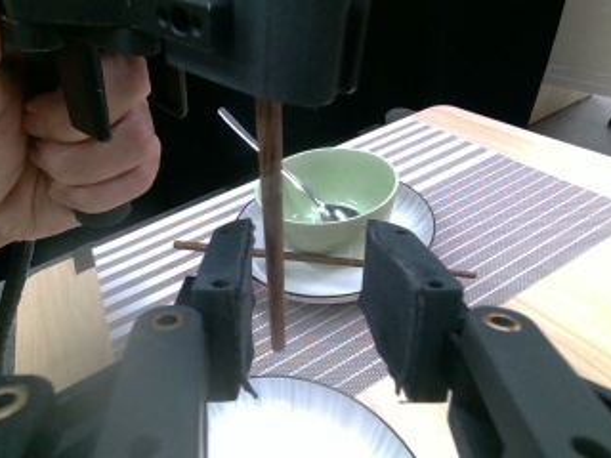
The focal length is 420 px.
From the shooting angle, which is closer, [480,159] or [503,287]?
[503,287]

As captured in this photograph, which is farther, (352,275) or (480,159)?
(480,159)

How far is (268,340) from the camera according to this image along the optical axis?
1.047ft

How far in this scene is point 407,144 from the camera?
1.763 ft

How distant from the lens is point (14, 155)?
144 mm

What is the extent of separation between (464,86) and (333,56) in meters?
1.626

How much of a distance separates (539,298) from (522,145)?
0.789 ft

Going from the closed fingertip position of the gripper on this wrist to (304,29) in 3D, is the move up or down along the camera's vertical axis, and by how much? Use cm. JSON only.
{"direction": "up", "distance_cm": 3.8}

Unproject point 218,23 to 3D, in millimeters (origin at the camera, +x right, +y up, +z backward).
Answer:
(-16, 37, -73)

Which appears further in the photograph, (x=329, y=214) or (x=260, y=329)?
(x=329, y=214)

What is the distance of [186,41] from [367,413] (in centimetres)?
20.9

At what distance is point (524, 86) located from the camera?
1331mm

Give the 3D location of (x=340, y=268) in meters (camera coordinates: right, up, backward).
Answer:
(0.029, -0.034, -0.361)

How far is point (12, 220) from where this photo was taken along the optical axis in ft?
0.541

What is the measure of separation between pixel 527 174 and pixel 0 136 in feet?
1.510

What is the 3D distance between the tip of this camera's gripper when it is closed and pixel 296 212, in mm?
285

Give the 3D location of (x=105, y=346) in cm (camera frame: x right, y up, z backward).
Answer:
(-16.8, -9.9, -33.7)

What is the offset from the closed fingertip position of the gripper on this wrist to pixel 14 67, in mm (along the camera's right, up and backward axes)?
(-96, 60, -17)

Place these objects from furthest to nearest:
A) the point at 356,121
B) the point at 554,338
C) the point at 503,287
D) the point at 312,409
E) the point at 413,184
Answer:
the point at 356,121 → the point at 413,184 → the point at 503,287 → the point at 554,338 → the point at 312,409

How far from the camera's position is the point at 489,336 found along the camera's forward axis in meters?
0.068

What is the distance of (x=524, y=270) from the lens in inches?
13.61

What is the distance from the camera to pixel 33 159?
147mm

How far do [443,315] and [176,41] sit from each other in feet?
0.237

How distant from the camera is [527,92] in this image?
4.357ft

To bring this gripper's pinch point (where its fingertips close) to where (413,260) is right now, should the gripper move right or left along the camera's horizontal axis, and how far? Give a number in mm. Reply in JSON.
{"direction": "right", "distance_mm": 22}

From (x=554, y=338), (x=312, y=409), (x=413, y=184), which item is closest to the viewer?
(x=312, y=409)

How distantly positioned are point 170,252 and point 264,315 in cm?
14.6
